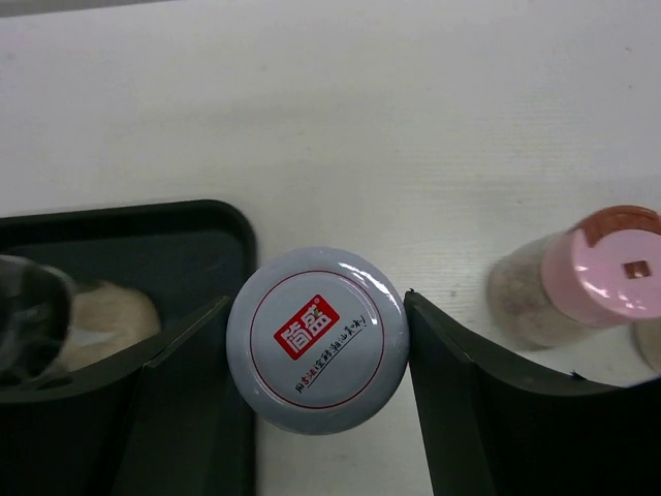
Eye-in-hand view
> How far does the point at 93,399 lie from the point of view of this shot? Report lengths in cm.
Depth: 6.3 cm.
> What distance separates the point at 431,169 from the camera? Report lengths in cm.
Close to 29.2 cm.
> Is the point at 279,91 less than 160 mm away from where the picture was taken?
no
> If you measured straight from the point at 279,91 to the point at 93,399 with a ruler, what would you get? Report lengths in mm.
The distance is about 302 mm.
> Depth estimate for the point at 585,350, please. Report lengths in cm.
About 25.0 cm.
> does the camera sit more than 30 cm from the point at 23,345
no
